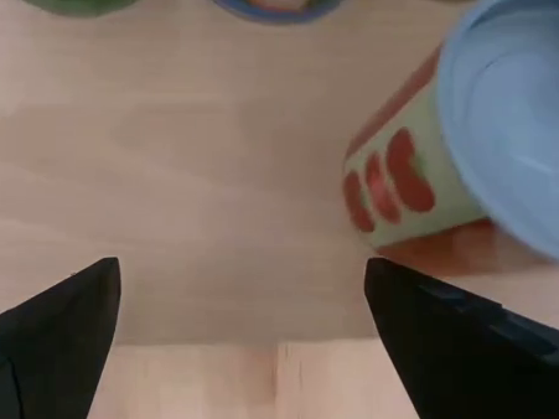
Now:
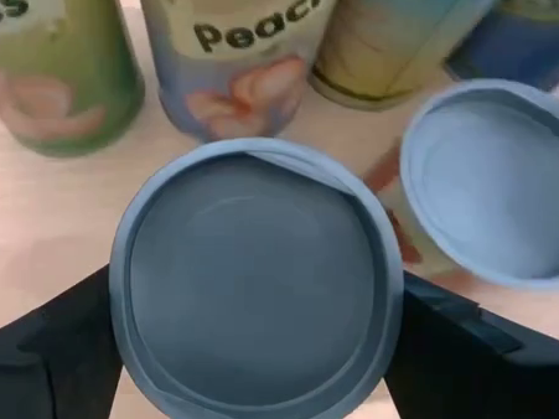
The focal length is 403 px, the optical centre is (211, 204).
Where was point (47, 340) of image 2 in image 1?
on the gripper
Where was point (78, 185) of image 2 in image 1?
[83, 49]
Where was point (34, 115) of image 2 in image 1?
out of view
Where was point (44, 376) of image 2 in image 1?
on the gripper
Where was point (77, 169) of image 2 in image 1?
[83, 31]
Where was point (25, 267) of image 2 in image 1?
[12, 133]
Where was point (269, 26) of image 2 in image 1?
out of view
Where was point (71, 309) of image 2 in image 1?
on the gripper
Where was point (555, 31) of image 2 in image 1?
out of view
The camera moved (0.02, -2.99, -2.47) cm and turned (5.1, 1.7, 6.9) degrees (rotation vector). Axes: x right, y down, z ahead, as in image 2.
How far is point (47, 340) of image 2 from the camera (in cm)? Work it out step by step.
Match in image 1: it moves with the camera, so can't triangulate
Depth by eye ≈ 6.3 cm
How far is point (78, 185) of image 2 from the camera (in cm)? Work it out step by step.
Match in image 1: (83, 49)
Lens distortion: small
Corrected for the turn = (83, 49) rotated by (-5.1, -1.7, -6.9) degrees = (58, 104)
Disparity in y = 104 − 185 = -81 px
Pixels from centre = 104 − 204 = -100 px
Depth = (focal length × move down − pixels from centre × move ahead) ÷ disparity = (403 × (-2.99) − (-100) × (-2.47)) ÷ (-81) = (-1204.97 − 247) ÷ (-81) = -1451.97 ÷ (-81) = 17.9 cm
